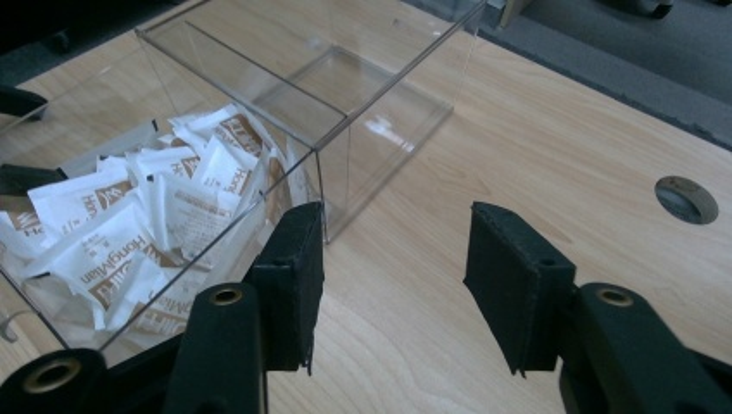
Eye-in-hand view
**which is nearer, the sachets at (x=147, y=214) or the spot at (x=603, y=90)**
Going with the sachets at (x=147, y=214).

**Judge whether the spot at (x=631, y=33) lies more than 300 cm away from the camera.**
Nope.

